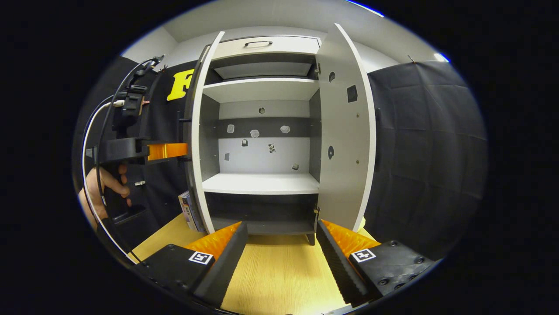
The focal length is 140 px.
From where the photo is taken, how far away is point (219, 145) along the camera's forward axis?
698 millimetres

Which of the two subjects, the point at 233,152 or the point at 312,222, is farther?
the point at 233,152

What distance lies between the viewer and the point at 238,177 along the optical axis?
62.3 centimetres

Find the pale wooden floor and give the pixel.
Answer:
(279,271)

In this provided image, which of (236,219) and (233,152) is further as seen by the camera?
(233,152)

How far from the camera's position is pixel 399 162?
752 mm

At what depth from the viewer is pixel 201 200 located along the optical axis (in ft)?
1.084

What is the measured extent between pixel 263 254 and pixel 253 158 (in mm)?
533

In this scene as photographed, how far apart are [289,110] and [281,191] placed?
0.474 metres

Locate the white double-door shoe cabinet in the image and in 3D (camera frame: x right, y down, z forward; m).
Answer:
(261, 131), at (-0.095, -0.169, 0.697)

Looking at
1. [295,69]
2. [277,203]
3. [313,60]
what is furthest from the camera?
[277,203]

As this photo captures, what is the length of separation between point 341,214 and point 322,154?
230mm

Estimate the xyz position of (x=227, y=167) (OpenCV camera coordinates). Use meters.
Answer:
(-0.286, 0.042, 0.720)

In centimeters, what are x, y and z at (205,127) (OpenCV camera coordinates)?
(-32.9, -16.9, 53.8)

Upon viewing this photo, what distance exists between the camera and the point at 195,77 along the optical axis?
35.3 cm

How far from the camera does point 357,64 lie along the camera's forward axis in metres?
0.175

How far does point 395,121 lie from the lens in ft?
2.489

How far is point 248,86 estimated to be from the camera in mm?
477

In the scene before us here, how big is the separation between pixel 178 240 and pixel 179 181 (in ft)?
1.828
